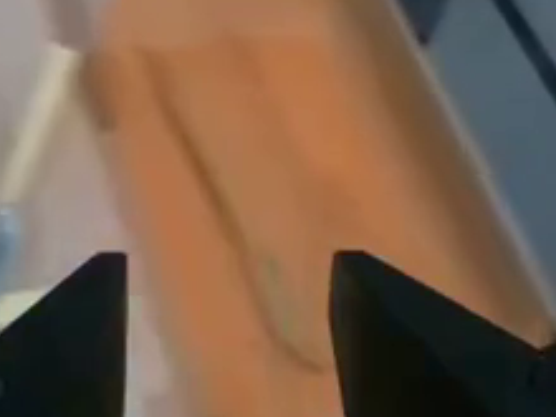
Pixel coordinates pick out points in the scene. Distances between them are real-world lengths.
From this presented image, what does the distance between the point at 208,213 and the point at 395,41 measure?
0.567 feet

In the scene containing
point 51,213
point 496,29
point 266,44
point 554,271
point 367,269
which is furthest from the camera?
point 496,29

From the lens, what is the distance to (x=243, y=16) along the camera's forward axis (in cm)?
53.2

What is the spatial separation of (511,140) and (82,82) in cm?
155.9

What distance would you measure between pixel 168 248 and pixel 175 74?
0.386 feet

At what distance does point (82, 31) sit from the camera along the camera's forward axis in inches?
19.11

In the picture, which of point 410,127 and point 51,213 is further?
point 410,127

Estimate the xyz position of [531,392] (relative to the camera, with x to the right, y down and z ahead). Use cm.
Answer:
(2.1, 1.5, 7.3)

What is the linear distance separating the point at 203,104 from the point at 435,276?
176mm

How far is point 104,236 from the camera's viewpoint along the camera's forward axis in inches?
17.17

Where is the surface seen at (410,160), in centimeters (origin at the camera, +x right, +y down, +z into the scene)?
(8.3, -3.2, 55.0)

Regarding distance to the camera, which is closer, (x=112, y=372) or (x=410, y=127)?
(x=112, y=372)

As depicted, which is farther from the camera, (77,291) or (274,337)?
(274,337)

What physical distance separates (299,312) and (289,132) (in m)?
0.118

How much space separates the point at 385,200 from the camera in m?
0.533

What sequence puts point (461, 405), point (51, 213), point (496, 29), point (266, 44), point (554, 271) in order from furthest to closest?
point (496, 29)
point (554, 271)
point (266, 44)
point (51, 213)
point (461, 405)

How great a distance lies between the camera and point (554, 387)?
0.244 feet

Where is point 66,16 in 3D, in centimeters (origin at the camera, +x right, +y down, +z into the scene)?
(-13.0, -11.8, 48.5)

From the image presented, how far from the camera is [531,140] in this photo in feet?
6.331

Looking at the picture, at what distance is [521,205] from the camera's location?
181.7 cm

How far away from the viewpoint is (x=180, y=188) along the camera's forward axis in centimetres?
47.1

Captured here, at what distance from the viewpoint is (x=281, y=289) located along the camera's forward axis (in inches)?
18.59
